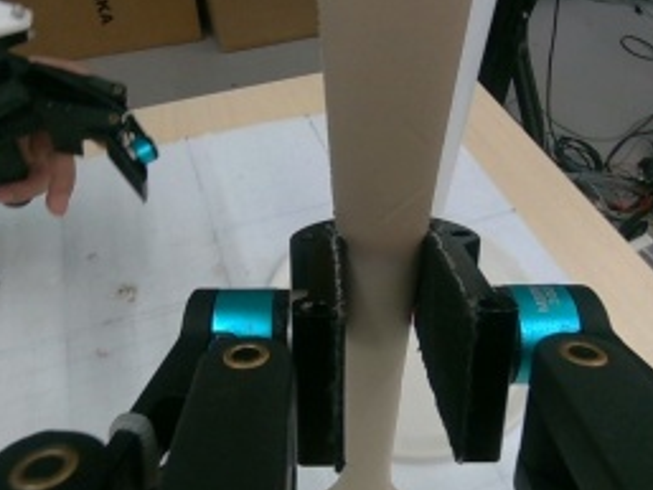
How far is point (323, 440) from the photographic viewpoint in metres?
0.08

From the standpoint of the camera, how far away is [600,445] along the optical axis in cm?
5.3

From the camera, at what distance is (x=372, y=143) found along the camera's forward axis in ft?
0.26

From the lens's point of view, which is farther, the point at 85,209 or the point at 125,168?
the point at 85,209

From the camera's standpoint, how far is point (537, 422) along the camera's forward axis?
0.07 metres

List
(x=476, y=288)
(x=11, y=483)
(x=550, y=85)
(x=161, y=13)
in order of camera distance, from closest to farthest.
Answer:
(x=11, y=483) → (x=476, y=288) → (x=550, y=85) → (x=161, y=13)

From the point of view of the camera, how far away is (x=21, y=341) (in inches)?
15.93

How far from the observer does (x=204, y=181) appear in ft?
1.70

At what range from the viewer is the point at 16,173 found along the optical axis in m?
0.36

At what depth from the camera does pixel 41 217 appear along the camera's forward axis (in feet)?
1.60

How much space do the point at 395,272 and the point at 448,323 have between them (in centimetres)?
1.6

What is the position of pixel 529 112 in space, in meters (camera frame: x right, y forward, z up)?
(0.514, 1.400, 0.335)

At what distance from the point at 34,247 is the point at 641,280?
50.6cm

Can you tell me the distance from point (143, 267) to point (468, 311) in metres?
0.41

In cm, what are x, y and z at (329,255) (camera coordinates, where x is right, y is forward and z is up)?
(0.0, 9.1, -0.2)

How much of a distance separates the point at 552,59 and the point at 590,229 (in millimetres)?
1568

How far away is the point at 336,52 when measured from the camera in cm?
7.2

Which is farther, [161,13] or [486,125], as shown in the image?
[161,13]

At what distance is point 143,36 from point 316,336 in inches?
80.71

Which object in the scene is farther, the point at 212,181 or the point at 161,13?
the point at 161,13

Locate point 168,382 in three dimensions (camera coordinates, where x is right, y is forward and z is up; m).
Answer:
(-0.021, 0.072, -0.018)

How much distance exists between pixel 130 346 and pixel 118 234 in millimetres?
116

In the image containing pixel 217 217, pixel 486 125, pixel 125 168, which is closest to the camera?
pixel 125 168
